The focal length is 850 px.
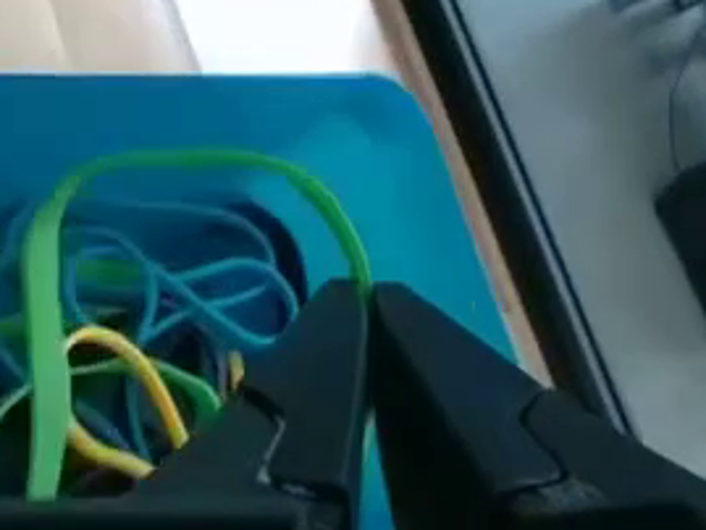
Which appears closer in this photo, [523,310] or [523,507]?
[523,507]

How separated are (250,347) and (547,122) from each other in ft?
6.98

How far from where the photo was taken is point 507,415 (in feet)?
0.24

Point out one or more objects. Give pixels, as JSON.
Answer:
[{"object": "green rubber band", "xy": [156, 161]}]

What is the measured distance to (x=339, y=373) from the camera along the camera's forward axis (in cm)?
8.0

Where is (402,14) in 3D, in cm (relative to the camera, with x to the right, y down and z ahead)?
(2.3, -11.6, 38.7)

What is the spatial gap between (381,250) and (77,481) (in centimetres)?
12.1

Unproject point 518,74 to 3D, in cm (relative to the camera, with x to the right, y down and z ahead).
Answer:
(42.9, -49.8, 222.2)

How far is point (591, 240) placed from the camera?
2.20 meters

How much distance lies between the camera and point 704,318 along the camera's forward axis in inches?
98.11

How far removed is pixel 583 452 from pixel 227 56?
256 millimetres

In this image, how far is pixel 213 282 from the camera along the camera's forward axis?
0.734 ft

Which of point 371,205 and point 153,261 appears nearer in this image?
point 153,261

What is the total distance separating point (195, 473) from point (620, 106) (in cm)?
268.9

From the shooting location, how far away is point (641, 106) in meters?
2.68

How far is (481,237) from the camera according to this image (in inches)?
14.67

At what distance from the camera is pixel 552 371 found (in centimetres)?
37.6

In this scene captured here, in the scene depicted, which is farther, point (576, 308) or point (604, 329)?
point (604, 329)
